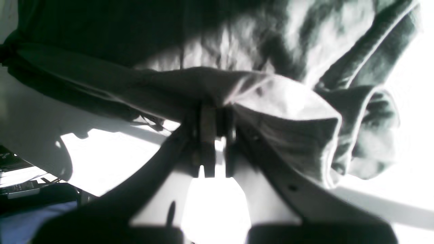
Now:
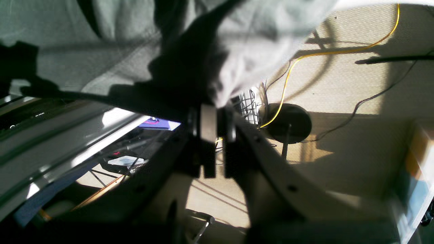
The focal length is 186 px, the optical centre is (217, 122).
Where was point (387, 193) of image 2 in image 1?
out of view
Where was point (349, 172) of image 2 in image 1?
out of view
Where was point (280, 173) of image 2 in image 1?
on the gripper
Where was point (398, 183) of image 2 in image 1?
out of view
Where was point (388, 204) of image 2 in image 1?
out of view
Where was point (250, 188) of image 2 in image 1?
on the gripper
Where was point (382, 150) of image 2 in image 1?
out of view
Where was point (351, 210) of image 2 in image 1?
on the gripper
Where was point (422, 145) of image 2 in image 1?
out of view
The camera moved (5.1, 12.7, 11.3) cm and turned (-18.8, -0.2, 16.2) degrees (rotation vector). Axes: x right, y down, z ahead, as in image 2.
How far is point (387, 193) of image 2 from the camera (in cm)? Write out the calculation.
Match in image 1: out of view, so can't triangulate
Depth by eye ≈ 91.9 cm
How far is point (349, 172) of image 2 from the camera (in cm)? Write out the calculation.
Match in image 1: out of view, so can't triangulate
Depth by eye ≈ 94.6 cm
